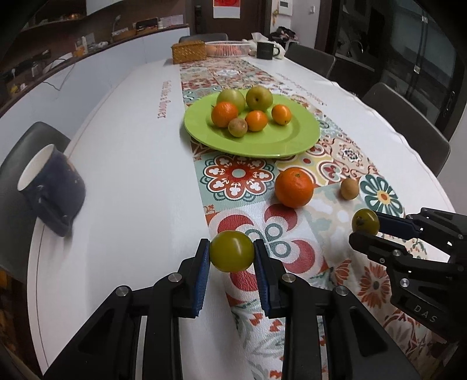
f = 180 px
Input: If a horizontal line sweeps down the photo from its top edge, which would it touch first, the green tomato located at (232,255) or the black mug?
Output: the black mug
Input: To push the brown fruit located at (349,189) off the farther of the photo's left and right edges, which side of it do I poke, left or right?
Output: right
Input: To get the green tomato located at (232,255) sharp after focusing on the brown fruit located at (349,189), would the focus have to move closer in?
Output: yes
